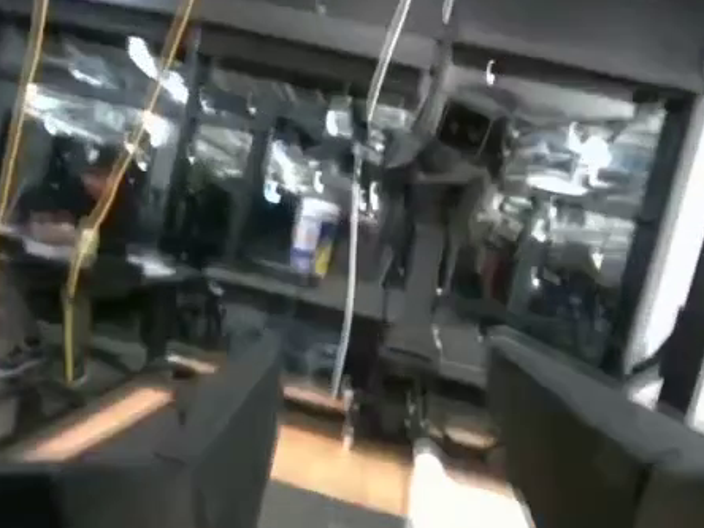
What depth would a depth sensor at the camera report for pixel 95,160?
2.58 m
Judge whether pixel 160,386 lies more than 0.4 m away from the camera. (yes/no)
yes
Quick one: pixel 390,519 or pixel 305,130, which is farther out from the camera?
pixel 305,130
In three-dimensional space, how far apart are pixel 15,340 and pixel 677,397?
2.75 m
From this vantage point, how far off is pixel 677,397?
0.70 m
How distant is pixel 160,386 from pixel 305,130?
1.80 m
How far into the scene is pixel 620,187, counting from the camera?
2.14 m
